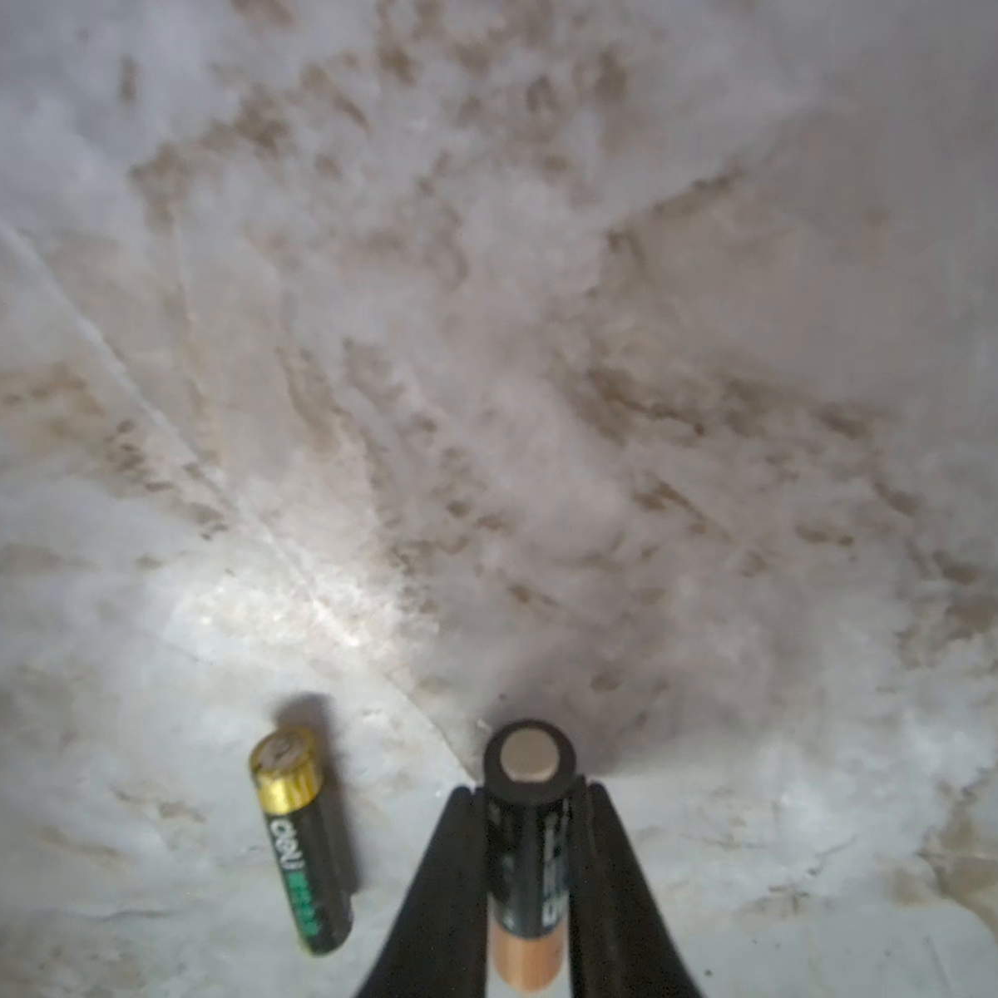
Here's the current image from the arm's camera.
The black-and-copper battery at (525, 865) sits 1 cm from the gripper's fingertips.
